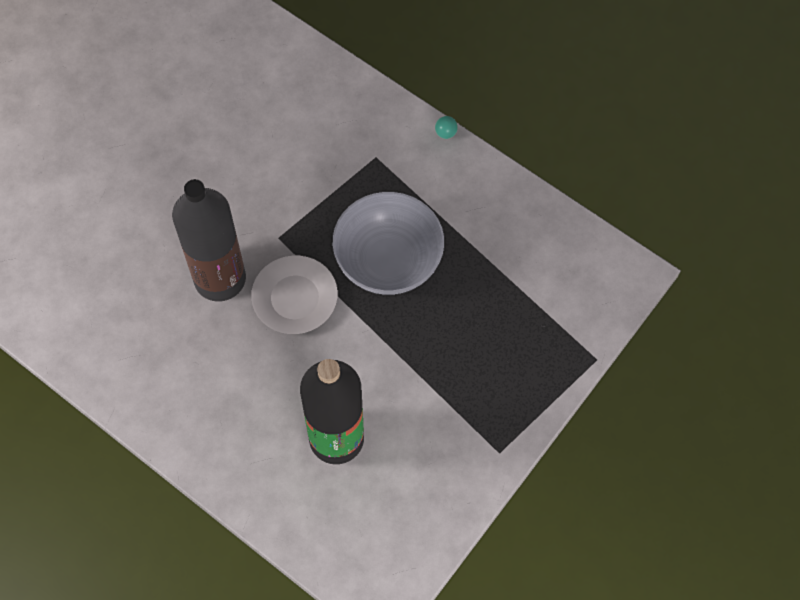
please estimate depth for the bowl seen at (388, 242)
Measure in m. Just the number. 2.2
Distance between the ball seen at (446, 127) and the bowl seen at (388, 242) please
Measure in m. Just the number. 0.2
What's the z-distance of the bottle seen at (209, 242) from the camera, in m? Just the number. 1.9
